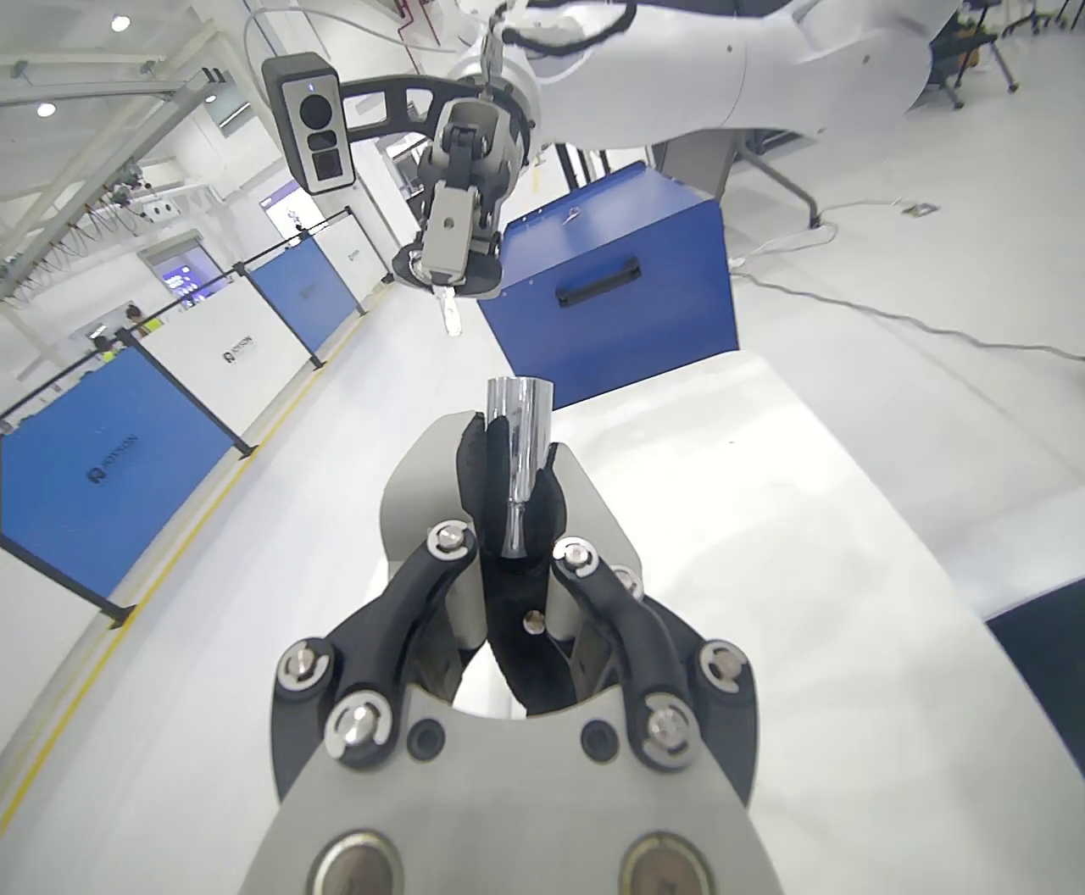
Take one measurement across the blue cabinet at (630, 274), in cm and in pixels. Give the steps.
Physical span: about 39.8 cm
Endpoints: (489, 322), (723, 244)
Span in pixels = sqrt((723 - 489)^2 + (322 - 244)^2) = 247 px
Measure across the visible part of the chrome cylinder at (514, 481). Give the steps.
Physical span: about 5.2 cm
Endpoints: (510, 558), (521, 377)
Span in pixels = sqrt((521 - 510)^2 + (558 - 377)^2) = 181 px
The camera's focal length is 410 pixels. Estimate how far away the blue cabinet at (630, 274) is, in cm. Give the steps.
Distance = focal length * physical span / span in pixels = 410 * 39.8 / 247 = 66.1 cm
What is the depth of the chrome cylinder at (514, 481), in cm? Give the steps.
Distance = focal length * physical span / span in pixels = 410 * 5.2 / 181 = 11.8 cm
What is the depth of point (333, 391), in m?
3.443
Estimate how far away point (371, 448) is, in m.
2.340
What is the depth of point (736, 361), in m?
0.620
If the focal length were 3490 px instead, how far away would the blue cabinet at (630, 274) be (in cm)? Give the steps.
Distance = focal length * physical span / span in pixels = 3490 * 39.8 / 247 = 562.4 cm
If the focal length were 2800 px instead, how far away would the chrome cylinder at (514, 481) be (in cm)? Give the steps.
Distance = focal length * physical span / span in pixels = 2800 * 5.2 / 181 = 80.4 cm
